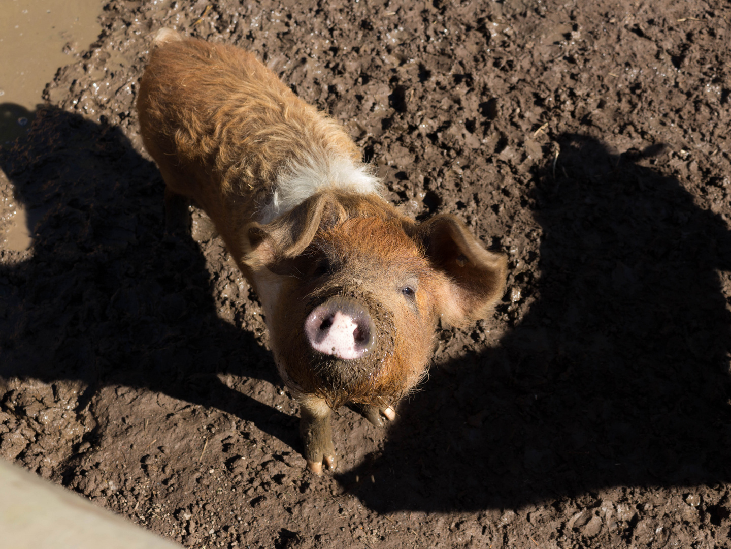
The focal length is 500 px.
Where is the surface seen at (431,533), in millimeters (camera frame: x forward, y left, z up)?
(3662, -482, -1881)

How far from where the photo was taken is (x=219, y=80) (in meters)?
4.04

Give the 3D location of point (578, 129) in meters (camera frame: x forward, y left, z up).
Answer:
(5.41, -2.29, 1.56)

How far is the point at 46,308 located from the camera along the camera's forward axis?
4.57m

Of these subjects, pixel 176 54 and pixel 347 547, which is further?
pixel 176 54

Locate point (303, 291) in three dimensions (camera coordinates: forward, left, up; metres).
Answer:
(2.87, 0.35, -0.10)

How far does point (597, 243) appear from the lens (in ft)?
15.7

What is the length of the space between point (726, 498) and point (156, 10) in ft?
26.4

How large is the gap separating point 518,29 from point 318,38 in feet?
8.01

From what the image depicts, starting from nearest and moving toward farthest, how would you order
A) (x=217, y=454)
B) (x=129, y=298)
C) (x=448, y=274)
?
(x=448, y=274)
(x=217, y=454)
(x=129, y=298)

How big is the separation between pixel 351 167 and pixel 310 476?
237cm

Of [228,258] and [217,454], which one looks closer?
[217,454]

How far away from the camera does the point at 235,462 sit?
3.81 metres

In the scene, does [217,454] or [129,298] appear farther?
[129,298]

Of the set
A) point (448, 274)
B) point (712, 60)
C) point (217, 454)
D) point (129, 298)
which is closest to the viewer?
point (448, 274)

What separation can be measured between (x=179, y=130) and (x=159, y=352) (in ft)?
6.19

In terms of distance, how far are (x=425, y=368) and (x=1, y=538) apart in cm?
332

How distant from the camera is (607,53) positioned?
5.82 meters

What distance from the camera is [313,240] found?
9.64ft

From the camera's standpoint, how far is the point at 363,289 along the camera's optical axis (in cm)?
258

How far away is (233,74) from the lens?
164 inches

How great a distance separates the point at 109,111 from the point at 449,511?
18.7 feet

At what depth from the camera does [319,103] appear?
19.1 ft
